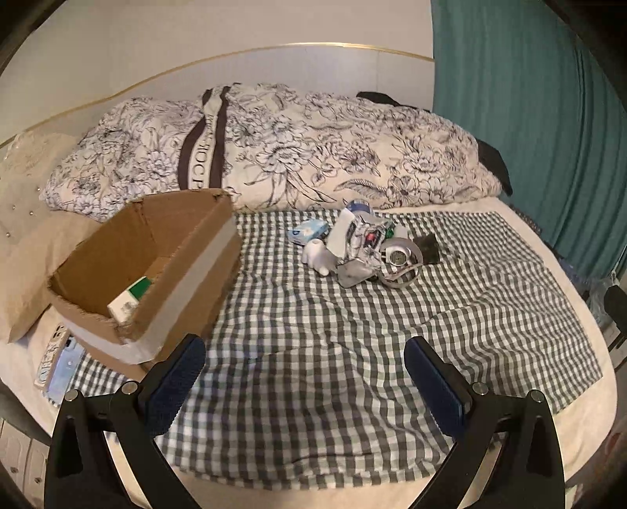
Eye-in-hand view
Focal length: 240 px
Does the camera see the surface at x=246, y=466 at a greater distance than the surface at x=253, y=380? Write 1 for yes and 0 for no.
Answer:
0
distance from the surface at x=253, y=380 to the surface at x=105, y=200? No need to be exact. Use a full sentence.
Answer:
Measured in 3D, the distance from the surface at x=253, y=380 to the surface at x=105, y=200 is 64 centimeters.
I need the depth offset of the surface at x=105, y=200 relative to the surface at x=354, y=318, please. No need to be exact. Use a full sentence.
Answer:
Seen from the camera, the surface at x=105, y=200 lies further off than the surface at x=354, y=318 by about 18 centimeters.
Give me the depth of the surface at x=326, y=87. No need to be exact. Use a full sentence.
Answer:
The surface at x=326, y=87 is at a depth of 95 centimeters.
